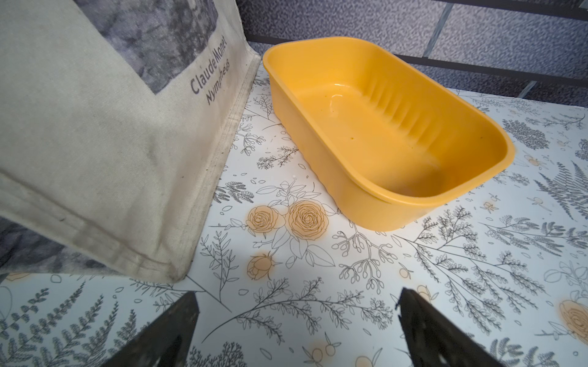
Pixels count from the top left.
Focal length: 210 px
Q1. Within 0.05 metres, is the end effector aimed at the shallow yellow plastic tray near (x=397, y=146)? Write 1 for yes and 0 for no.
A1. 0

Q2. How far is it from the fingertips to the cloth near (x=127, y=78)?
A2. ~0.154 metres

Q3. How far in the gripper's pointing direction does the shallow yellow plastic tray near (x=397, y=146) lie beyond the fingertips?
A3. ~0.197 metres

